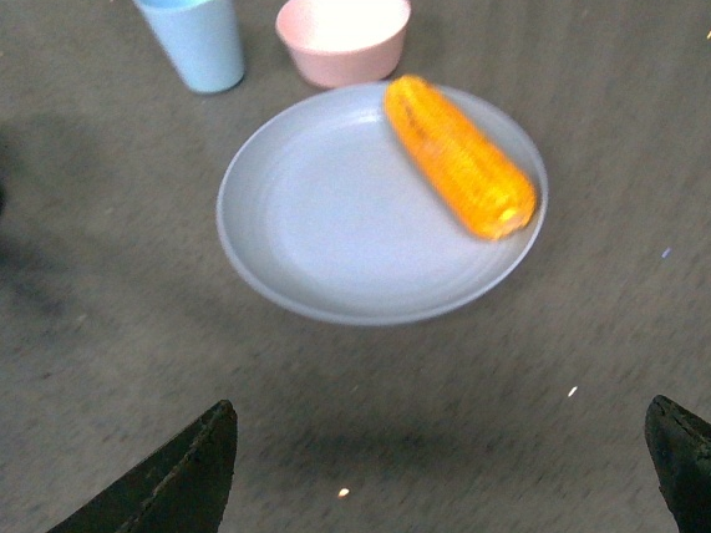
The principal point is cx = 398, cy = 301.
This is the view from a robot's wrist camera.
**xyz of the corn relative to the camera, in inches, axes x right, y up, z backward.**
(2.2, 2.7, -12.2)

